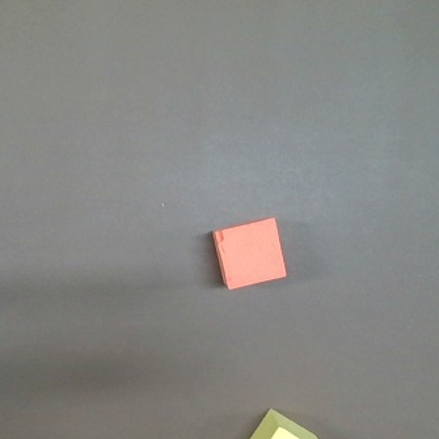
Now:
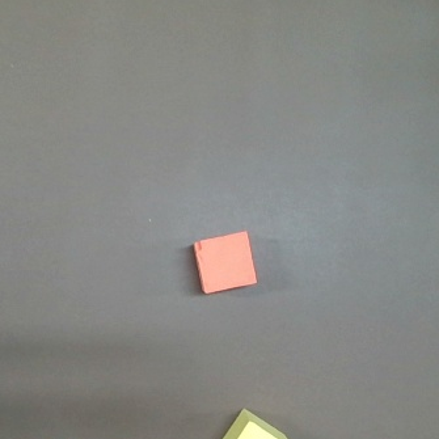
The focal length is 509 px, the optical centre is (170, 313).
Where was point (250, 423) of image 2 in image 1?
[281, 428]
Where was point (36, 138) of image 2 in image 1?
[30, 114]
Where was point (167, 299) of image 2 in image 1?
[184, 293]
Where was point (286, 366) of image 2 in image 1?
[317, 362]
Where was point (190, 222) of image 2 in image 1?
[208, 205]
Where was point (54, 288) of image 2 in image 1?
[59, 284]
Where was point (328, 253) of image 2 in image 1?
[364, 236]
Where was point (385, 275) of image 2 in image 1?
[429, 260]
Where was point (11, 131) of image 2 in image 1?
[1, 107]
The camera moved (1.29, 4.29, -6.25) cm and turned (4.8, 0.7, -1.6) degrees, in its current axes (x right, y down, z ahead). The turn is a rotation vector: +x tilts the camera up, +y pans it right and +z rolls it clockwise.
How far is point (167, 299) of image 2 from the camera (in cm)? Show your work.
Same point in image 1: (184, 293)
Lens distortion: small
With the camera's turn undone = (184, 293) rotated by (-4.8, -0.7, 1.6) degrees = (178, 336)
Disparity in y = 336 - 299 = 37 px
Pixels from centre = 336 - 313 = 23 px
Depth = (focal length * move down - pixels from centre * move ahead) / disparity = (509 * 4.29 - 23 * (-6.25)) / 37 = (2183.61 - (-143.75)) / 37 = 2327.36 / 37 = 62.9 cm
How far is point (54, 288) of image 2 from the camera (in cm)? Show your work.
Same point in image 1: (59, 284)
Lens distortion: small
With the camera's turn undone = (59, 284) rotated by (-4.8, -0.7, 1.6) degrees = (53, 323)
Disparity in y = 323 - 288 = 35 px
Pixels from centre = 323 - 313 = 10 px
Depth = (focal length * move down - pixels from centre * move ahead) / disparity = (509 * 4.29 - 10 * (-6.25)) / 35 = (2183.61 - (-62.5)) / 35 = 2246.11 / 35 = 64.2 cm
